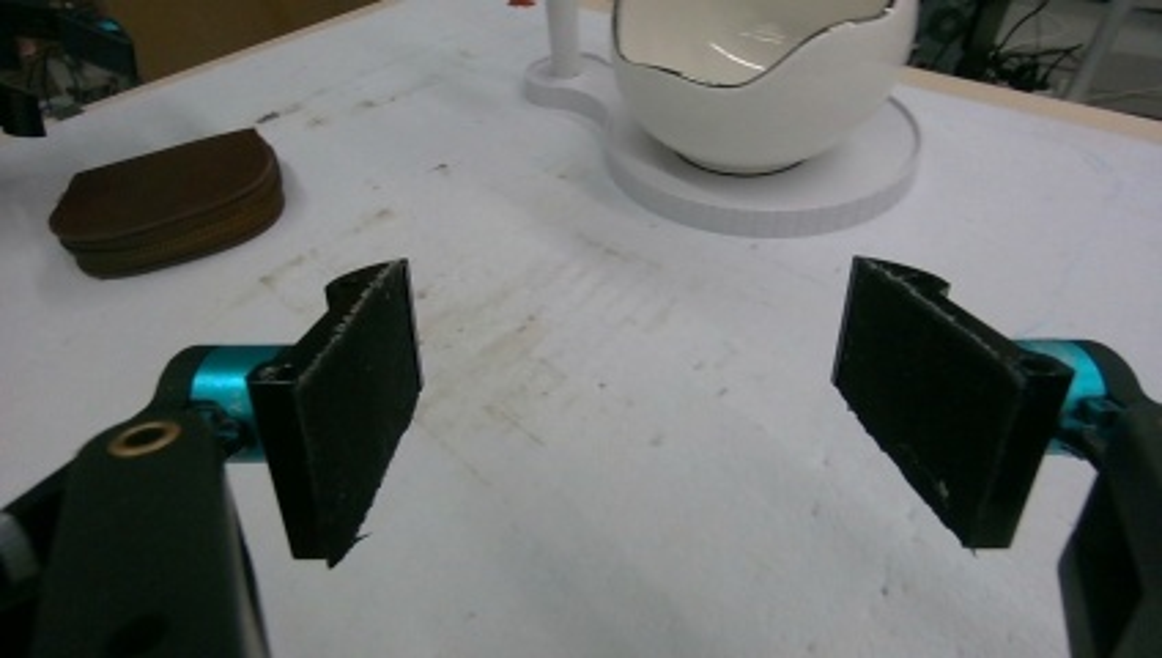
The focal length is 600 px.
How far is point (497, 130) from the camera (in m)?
0.380
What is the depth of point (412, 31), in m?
0.528
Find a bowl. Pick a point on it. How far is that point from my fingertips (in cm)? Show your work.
Where the fingertips would meet: at (627, 363), depth ≈ 11.2 cm
Bowl: at (716, 89), depth ≈ 24.2 cm
Ahead = object depth − fingertip depth = 24.2 − 11.2 = 13.0 cm
Right of the fingertips ≈ 4.7 cm
Down from the fingertips ≈ -10.4 cm
Distance = √(ahead² + right² + down²) = √(13.0² + 4.7² + (-10.4)²) = 17.3 cm
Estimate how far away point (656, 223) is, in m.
0.295
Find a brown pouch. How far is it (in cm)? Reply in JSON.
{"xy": [152, 212], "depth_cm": 29.1}
